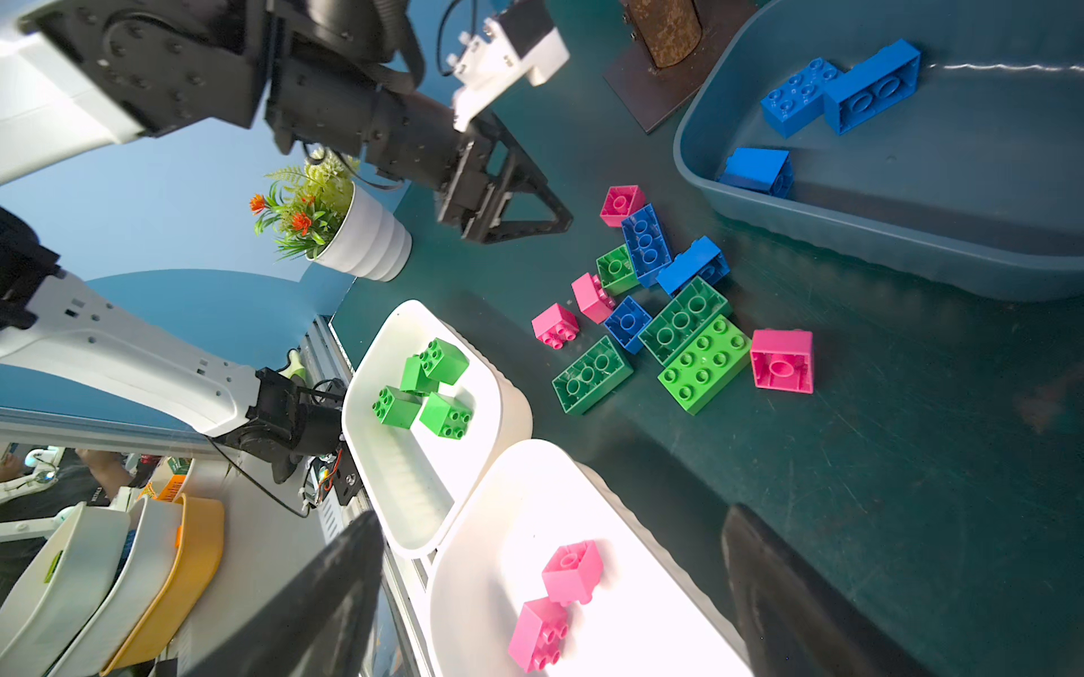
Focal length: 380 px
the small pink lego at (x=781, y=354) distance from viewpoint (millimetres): 235
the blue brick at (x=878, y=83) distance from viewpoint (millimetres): 259
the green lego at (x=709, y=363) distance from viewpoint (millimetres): 266
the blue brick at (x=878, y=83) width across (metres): 0.04
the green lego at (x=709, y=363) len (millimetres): 61
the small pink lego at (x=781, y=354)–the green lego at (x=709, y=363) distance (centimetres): 4
